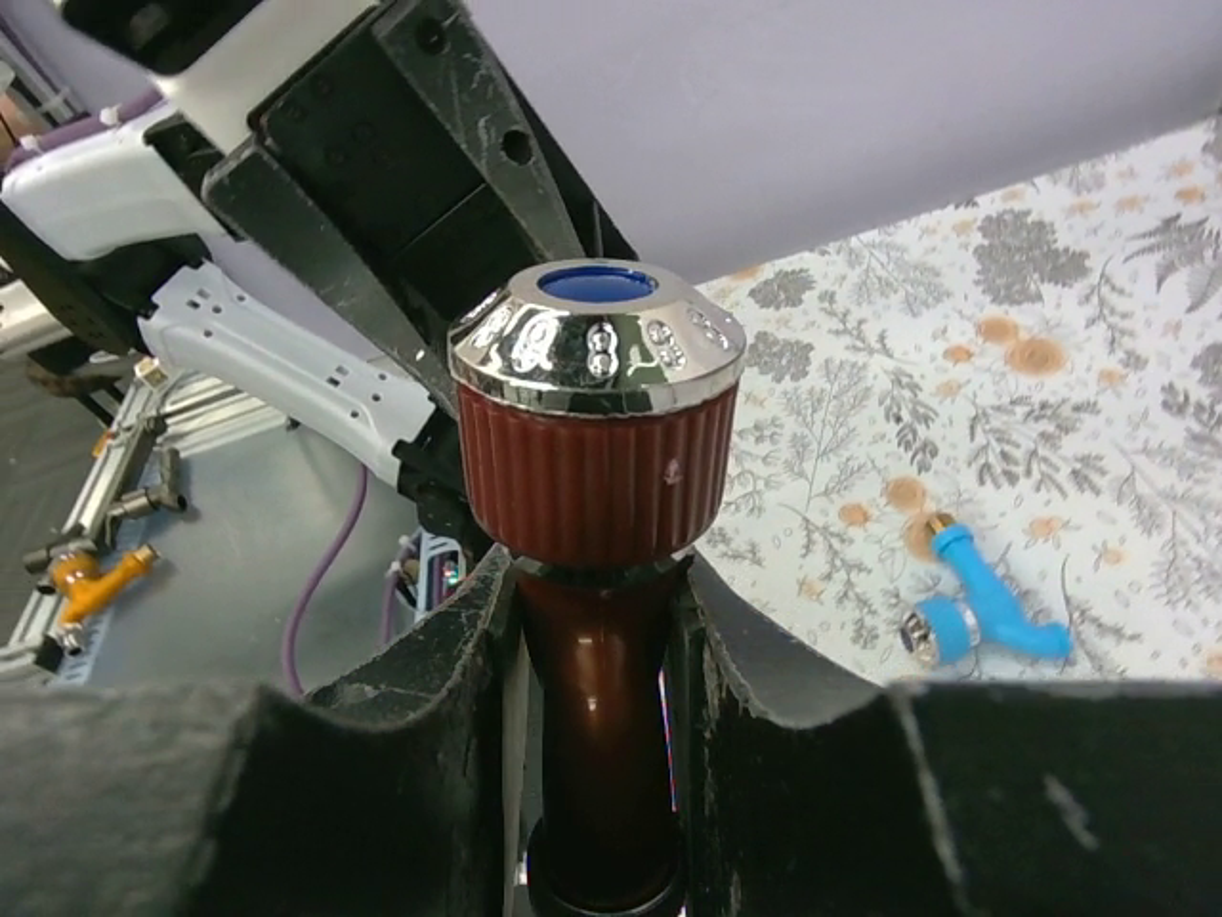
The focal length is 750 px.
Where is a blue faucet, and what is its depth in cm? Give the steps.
Pixel: (940, 631)
Edges: (924, 662), (1003, 583)
Apparent span = √((1003 - 924)² + (662 - 583)²) = 112 px
Physical span ≈ 6.9 cm
Distance from the camera = focal length × physical span / apparent span = 750 × 6.9 / 112 = 46.2 cm
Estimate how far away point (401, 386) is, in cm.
51.6
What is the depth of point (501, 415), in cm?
9.6
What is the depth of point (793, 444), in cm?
59.3
